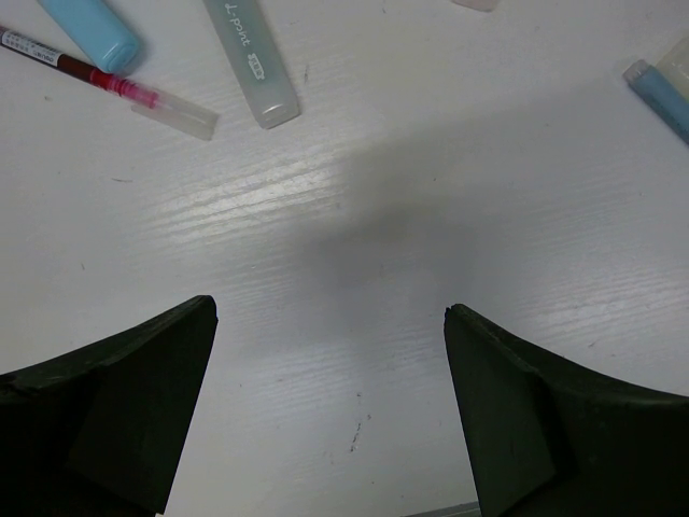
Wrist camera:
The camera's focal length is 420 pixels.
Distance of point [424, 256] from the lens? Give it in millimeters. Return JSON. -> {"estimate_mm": 236}
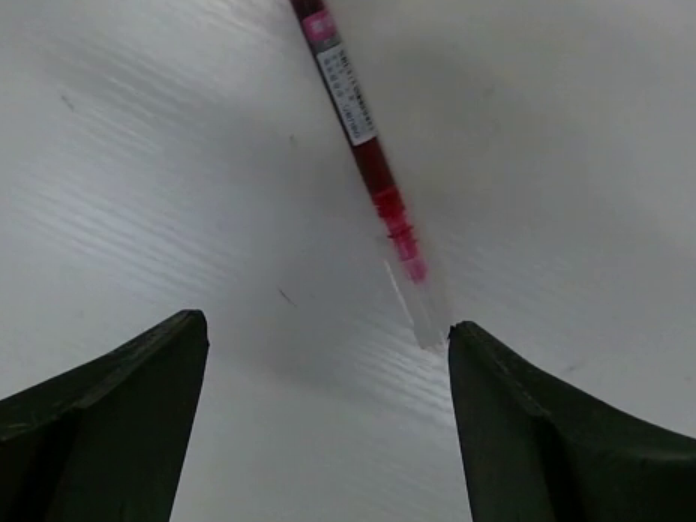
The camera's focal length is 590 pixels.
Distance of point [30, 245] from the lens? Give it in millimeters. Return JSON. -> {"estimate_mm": 200}
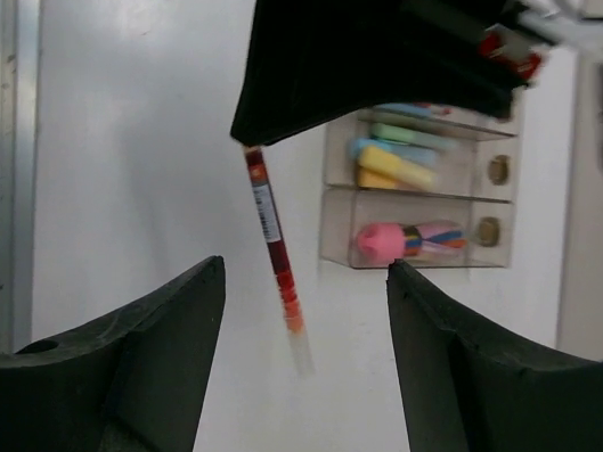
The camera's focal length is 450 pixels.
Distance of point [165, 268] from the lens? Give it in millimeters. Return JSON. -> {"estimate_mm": 412}
